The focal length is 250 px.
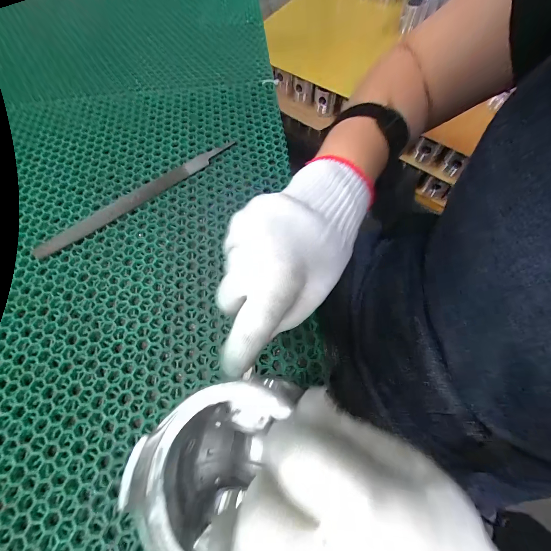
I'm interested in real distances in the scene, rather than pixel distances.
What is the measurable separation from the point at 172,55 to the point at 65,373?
0.45m

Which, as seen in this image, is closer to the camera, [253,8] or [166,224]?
[166,224]

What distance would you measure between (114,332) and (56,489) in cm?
11.3

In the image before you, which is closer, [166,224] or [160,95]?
[166,224]

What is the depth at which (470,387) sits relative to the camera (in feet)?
0.70

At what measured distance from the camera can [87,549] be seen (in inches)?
6.71

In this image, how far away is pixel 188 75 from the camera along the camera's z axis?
14.45 inches

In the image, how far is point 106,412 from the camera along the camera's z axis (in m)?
0.20

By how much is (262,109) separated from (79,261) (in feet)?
0.92

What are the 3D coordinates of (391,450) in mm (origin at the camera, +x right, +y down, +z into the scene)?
(51, 78, 113)

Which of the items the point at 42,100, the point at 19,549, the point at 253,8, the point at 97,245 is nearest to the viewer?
the point at 19,549

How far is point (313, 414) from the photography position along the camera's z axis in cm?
10.9

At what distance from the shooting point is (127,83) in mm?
354

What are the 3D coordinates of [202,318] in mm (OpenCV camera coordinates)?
(-67, 39, 232)

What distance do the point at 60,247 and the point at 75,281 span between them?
0.05m

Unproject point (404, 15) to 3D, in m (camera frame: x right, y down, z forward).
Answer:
(0.415, -0.838, 0.817)

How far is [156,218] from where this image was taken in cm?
27.1

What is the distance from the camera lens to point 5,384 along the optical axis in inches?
8.27

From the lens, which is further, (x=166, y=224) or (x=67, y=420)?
(x=166, y=224)

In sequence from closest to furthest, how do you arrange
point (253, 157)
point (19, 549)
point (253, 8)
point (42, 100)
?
point (19, 549)
point (253, 157)
point (42, 100)
point (253, 8)

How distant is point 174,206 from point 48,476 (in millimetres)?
248

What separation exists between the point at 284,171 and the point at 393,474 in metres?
0.28

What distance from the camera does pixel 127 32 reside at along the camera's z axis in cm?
40.3
